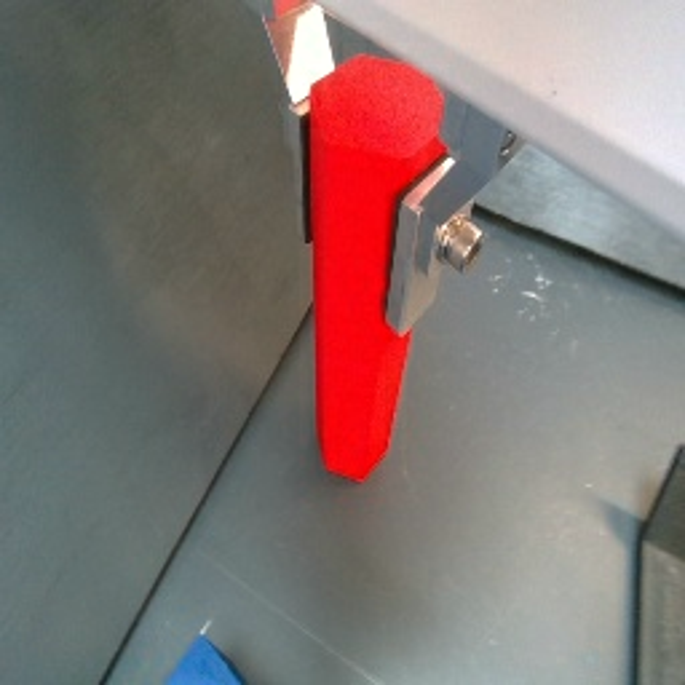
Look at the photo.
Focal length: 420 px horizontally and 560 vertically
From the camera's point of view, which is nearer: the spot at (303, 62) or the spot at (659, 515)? the spot at (303, 62)
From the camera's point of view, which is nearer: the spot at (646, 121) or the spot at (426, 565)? the spot at (646, 121)
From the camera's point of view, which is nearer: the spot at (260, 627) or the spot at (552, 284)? the spot at (260, 627)
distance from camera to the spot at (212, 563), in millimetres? ~208mm
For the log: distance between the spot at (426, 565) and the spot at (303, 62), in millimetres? ~178mm
